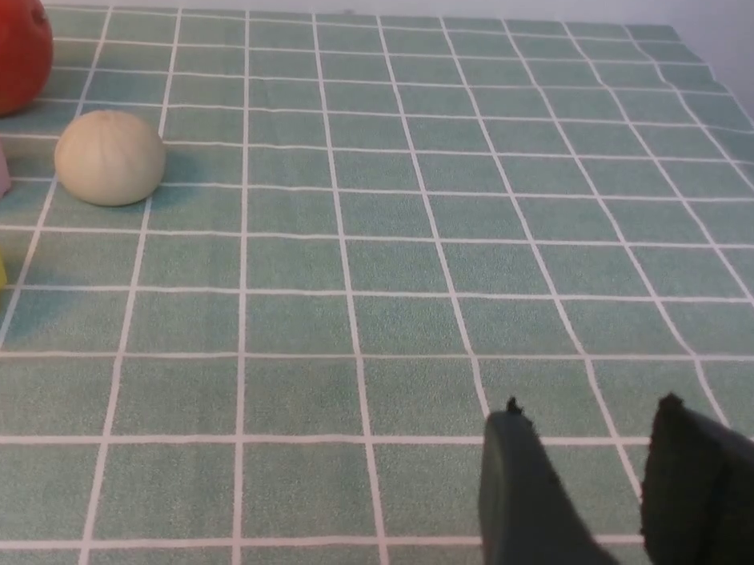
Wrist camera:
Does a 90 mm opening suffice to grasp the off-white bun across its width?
yes
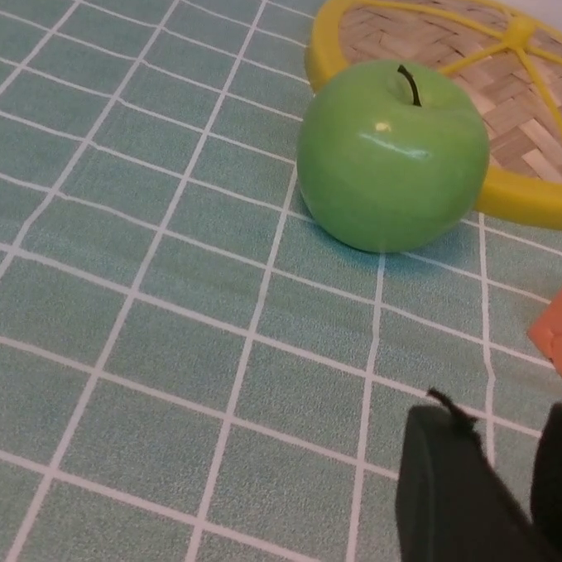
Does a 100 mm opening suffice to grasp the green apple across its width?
yes
